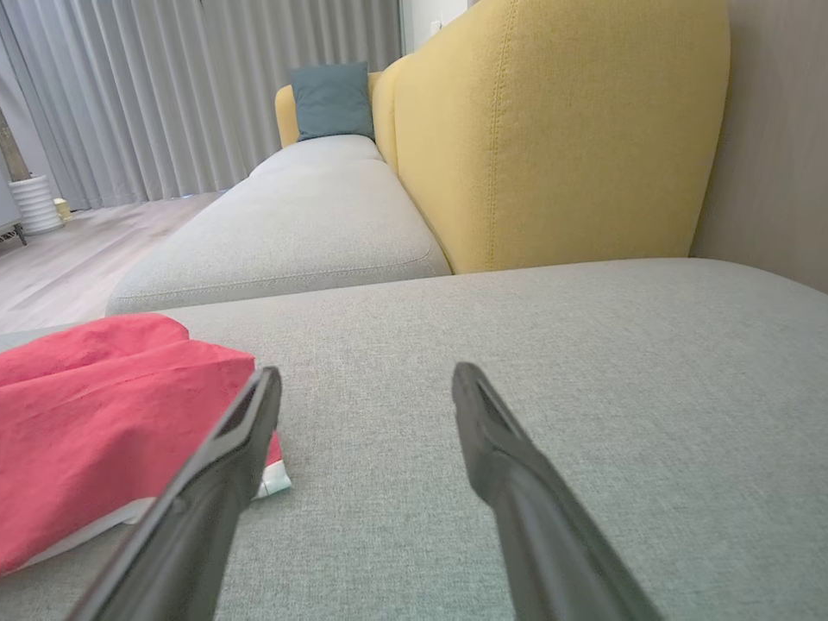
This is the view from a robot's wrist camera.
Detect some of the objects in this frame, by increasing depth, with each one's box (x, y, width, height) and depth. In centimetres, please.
- yellow sofa: [369, 0, 361, 273], 49.7 cm
- blue cushion: [291, 61, 83, 80], 250.6 cm
- white plant pot: [9, 176, 55, 59], 287.7 cm
- gray curtain: [3, 0, 397, 208], 330.4 cm

